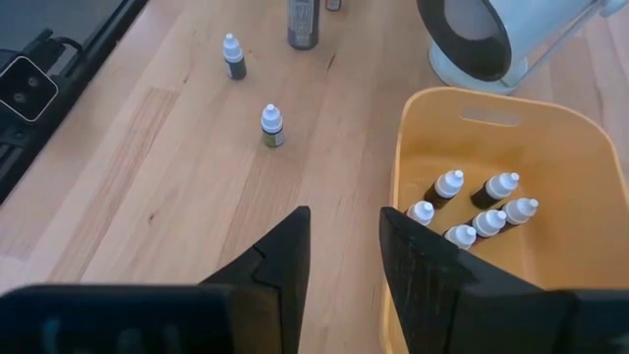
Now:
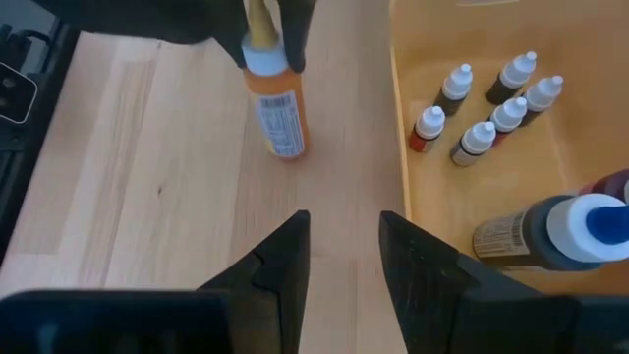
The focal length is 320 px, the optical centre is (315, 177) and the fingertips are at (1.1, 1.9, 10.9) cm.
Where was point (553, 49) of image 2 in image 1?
[535, 176]
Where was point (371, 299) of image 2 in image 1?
out of view
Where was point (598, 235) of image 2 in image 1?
out of view
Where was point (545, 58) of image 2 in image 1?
[527, 181]
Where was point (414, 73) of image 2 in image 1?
[414, 160]
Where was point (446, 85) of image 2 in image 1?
[439, 183]
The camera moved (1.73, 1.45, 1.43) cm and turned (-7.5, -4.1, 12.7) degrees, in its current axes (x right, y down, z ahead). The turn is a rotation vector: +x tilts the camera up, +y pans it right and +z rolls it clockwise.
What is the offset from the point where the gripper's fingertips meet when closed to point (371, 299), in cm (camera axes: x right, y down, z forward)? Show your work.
Same point in image 1: out of view, so can't triangulate
Estimated depth ≈ 21.2 cm
Right of the camera = (x − centre x) × depth / focal length = (371 − 315) × 21.2 / 320 = 3.7 cm
Down from the camera = (y − centre y) × depth / focal length = (299 − 177) × 21.2 / 320 = 8.1 cm
From the fingertips = (right, down, depth) − fingertips = (3.7, 8.1, 21.2) − (1.1, 1.9, 10.9) = (2.6, 6.2, 10.3) cm
Would closing now pinch that exact spot? no
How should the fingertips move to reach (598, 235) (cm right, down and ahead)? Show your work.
Same point in image 1: out of view, so can't triangulate
Estimated depth ≈ 12.2 cm
Right of the camera = (x − centre x) × depth / focal length = (598 − 315) × 12.2 / 320 = 10.8 cm
Down from the camera = (y − centre y) × depth / focal length = (235 − 177) × 12.2 / 320 = 2.2 cm
From the fingertips = (right, down, depth) − fingertips = (10.8, 2.2, 12.2) − (1.1, 1.9, 10.9) = (9.7, 0.3, 1.3) cm
Would closing now pinch that exact spot? no
